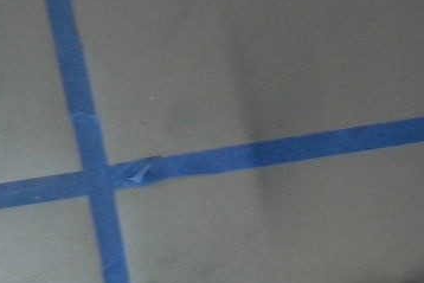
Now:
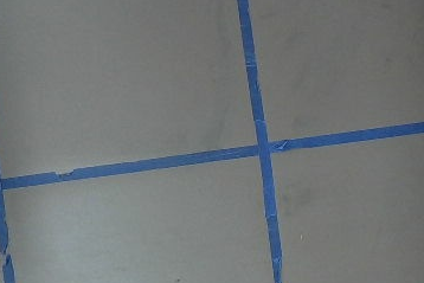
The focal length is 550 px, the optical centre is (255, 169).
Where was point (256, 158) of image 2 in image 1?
[84, 199]
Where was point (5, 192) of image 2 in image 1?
out of view
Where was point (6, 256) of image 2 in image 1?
out of view
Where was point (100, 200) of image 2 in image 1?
out of view
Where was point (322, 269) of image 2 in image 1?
out of view
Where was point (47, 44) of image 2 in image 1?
out of view
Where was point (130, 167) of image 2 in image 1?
out of view
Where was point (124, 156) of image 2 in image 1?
out of view
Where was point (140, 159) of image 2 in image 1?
out of view
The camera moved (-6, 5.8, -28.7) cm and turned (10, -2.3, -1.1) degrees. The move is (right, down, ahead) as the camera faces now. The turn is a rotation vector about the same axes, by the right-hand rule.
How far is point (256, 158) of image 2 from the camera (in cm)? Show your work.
Match in image 1: (84, 199)
Lens distortion: small
Without the rotation = (84, 199) rotated by (-10, 2.3, 1.1) degrees = (103, 293)
Shift in x = 103 − 256 = -153 px
Pixels from centre = 103 − 255 = -152 px
Depth = (focal length × move right − pixels from centre × move ahead) / shift = (550 × (-6) − (-152) × (-28.7)) / (-153) = (-3300 − 4362.4) / (-153) = -7662.4 / (-153) = 50.1 cm
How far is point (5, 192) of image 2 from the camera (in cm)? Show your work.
Match in image 1: out of view, so can't triangulate
Estimated depth ≈ 49.4 cm
